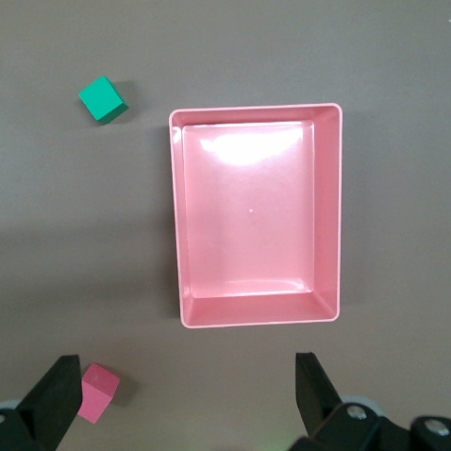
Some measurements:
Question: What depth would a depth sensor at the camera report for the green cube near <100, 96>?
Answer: Approx. 0.542 m.

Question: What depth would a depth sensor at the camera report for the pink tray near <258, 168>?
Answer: Approx. 0.613 m.

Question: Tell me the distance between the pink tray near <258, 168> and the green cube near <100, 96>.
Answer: Approx. 0.271 m.

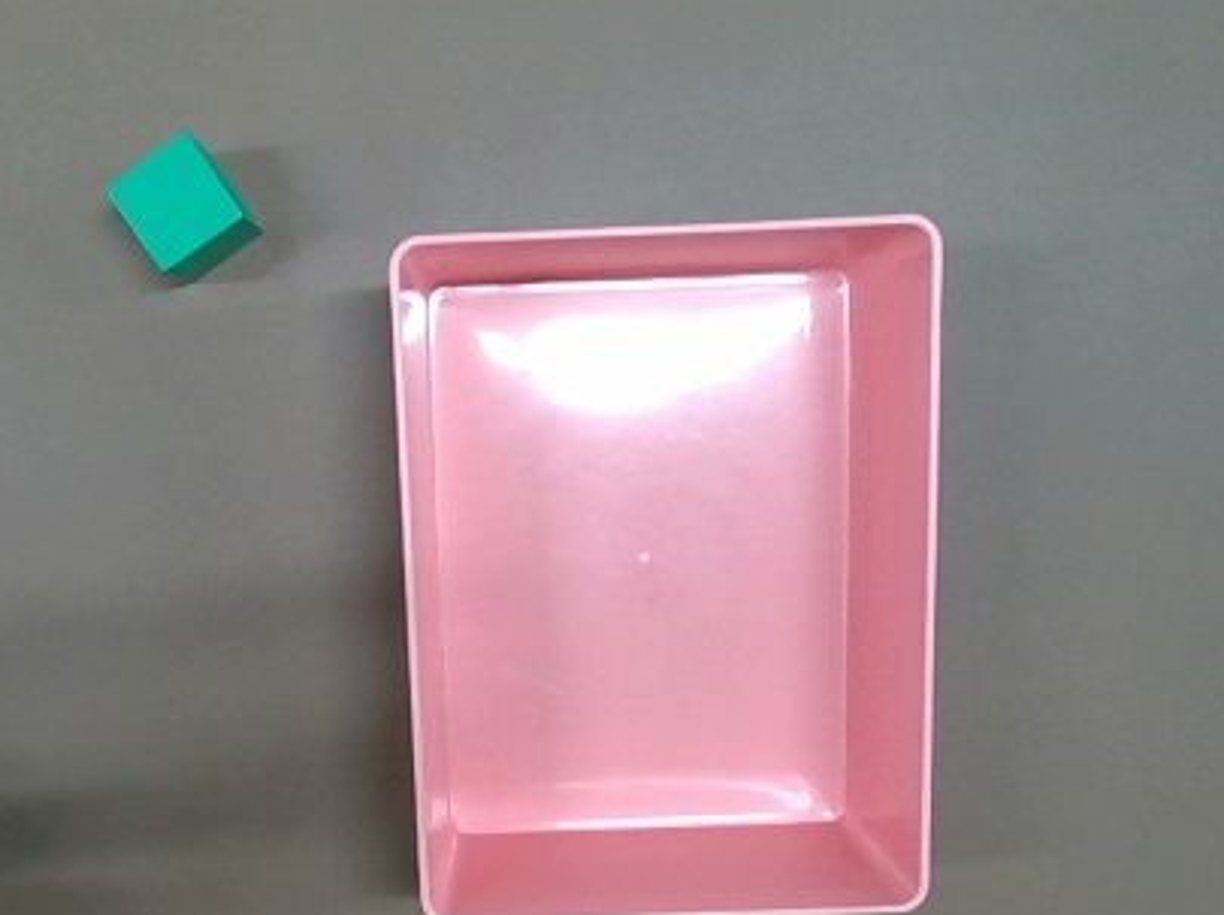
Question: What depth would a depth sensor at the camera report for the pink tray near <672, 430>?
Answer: Approx. 0.617 m.

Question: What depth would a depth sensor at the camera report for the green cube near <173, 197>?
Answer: Approx. 0.555 m.

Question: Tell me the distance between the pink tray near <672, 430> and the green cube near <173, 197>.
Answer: Approx. 0.275 m.

